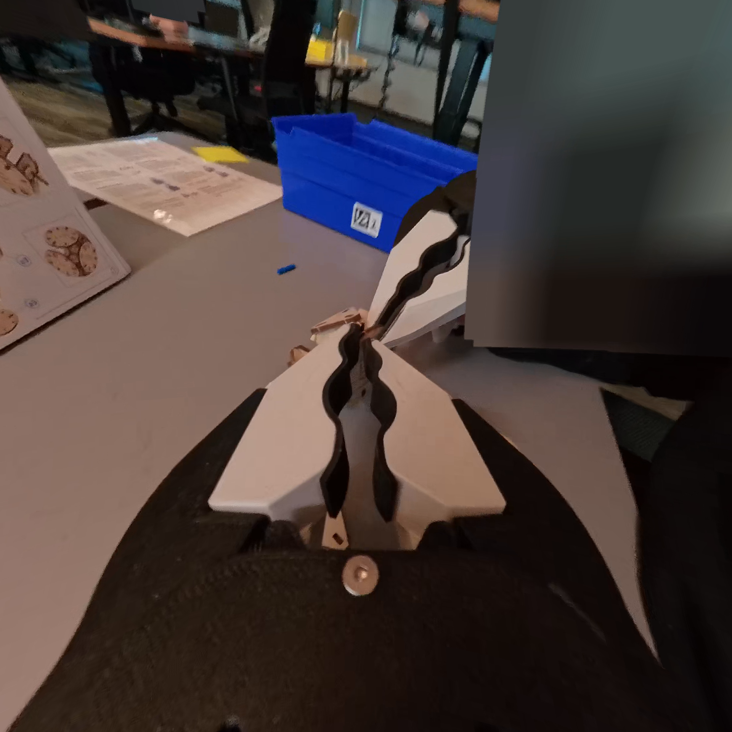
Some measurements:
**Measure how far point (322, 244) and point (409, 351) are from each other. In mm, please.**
The segment joining point (322, 244) and point (409, 351) has a length of 204 mm.

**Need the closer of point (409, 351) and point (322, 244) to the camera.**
In the depth comparison of point (409, 351) and point (322, 244), the closer one is point (409, 351).

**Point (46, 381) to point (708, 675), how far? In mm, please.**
The distance separating point (46, 381) and point (708, 675) is roughly 394 mm.

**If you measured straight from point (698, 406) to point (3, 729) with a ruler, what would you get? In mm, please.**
The distance separating point (698, 406) and point (3, 729) is roughly 396 mm.

